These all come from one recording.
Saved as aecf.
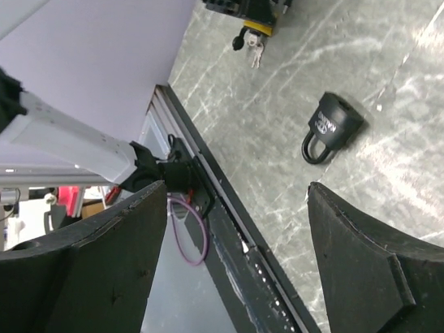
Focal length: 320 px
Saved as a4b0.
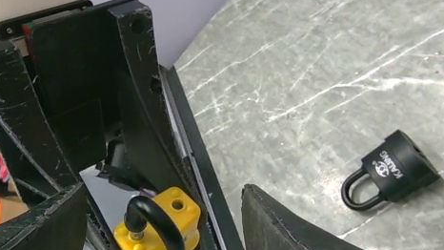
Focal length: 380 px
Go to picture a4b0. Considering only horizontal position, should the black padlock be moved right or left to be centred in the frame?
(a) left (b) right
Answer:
(a)
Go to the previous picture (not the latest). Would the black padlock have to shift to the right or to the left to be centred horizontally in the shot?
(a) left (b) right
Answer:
(a)
